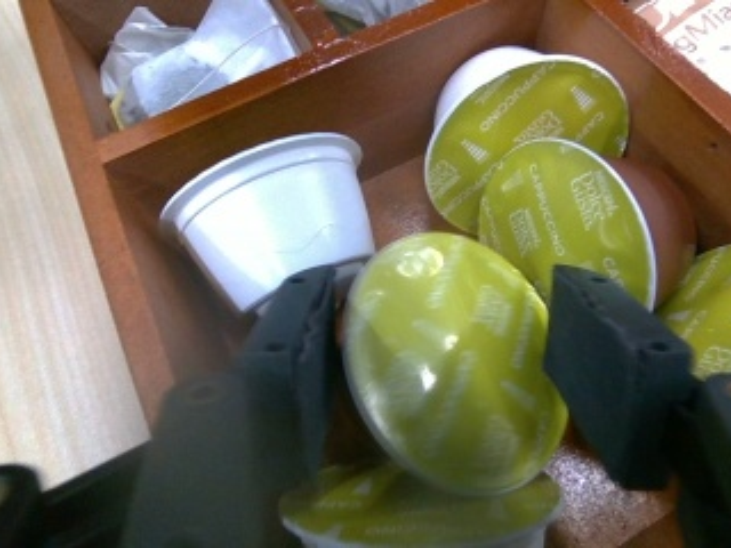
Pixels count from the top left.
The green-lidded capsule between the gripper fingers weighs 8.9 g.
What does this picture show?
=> It shows dark gripper fingers around a green-lidded coffee capsule in a divided wooden box with other capsules.
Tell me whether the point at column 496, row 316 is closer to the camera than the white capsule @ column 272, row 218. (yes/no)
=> yes
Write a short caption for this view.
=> A robot gripper reaches for a green-lidded cappuccino capsule in a wooden box.
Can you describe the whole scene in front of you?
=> I'm looking down into a reddish-brown wooden box with compartments, which holds several coffee capsules with green cappuccino lids and a white capsule lying on its side. My two dark gripper fingers are on either side of one green-lidded capsule. Another compartment holds what look like tea bags, and a pale wooden surface is visible beside the box.
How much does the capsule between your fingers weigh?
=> It weighs 8.9 g.
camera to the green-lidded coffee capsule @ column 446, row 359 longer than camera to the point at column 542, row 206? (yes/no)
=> no
